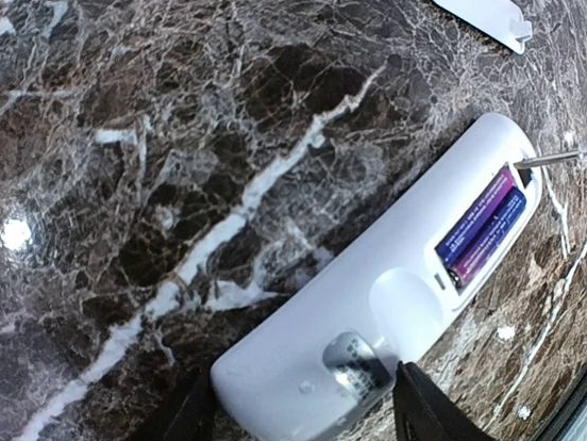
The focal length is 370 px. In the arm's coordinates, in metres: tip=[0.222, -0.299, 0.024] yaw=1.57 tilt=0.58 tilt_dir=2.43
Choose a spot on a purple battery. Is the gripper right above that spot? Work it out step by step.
Purple battery: pixel (481, 210)
Where the gripper would land: (305, 383)
Offset right in the picture ~ 0.059 m
Offset up in the picture ~ 0.047 m
Picture right, in the arm's axes = (cos(yaw), sin(yaw)) = (cos(1.57), sin(1.57)) = (0.001, 1.000)
Picture up, in the arm's axes = (-sin(yaw), cos(yaw)) = (-1.000, 0.001)
Move = offset right * picture right + offset up * picture up = 0.059 * (0.001, 1.000) + 0.047 * (-1.000, 0.001) = (-0.047, 0.059) m
Goal = tip + move = (0.222, -0.299) + (-0.047, 0.059) = (0.175, -0.240) m
Length of the move = sqrt((-0.047)**2 + 0.059**2) = 0.075 m
Lined up (within 0.02 m)? 0.075 >= 0.02, so no
